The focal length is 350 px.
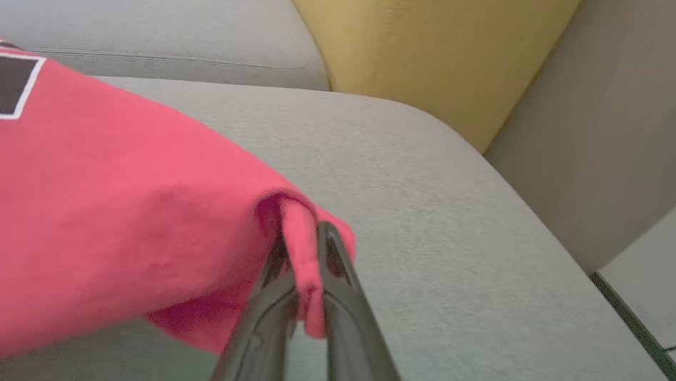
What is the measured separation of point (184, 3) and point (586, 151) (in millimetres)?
643

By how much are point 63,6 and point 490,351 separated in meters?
0.620

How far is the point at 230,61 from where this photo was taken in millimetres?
489

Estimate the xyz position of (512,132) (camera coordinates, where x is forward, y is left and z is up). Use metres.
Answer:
(0.646, -0.301, 0.100)

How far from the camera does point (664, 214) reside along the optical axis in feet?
2.142

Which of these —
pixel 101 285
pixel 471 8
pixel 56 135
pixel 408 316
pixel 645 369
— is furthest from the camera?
pixel 471 8

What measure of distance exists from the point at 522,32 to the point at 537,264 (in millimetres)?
393

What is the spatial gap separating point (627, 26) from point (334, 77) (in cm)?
40.1

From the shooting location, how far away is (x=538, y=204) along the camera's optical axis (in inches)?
24.18

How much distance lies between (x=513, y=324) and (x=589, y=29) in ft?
1.640

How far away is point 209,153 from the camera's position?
0.117 metres

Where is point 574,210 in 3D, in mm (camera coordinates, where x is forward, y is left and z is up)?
(576, -366, -32)

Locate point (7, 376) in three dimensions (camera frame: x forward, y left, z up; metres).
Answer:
(0.124, 0.134, -0.076)

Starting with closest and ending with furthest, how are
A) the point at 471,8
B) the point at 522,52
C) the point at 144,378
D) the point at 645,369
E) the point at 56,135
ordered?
the point at 56,135, the point at 144,378, the point at 645,369, the point at 471,8, the point at 522,52

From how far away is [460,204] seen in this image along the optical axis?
300 millimetres

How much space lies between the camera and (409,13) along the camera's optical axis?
478 mm

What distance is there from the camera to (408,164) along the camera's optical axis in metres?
0.325

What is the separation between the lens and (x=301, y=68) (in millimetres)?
541

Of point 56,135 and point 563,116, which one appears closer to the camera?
point 56,135

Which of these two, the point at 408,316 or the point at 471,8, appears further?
the point at 471,8

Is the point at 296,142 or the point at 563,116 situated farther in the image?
the point at 563,116

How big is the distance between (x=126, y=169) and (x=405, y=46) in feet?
1.534

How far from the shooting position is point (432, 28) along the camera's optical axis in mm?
490
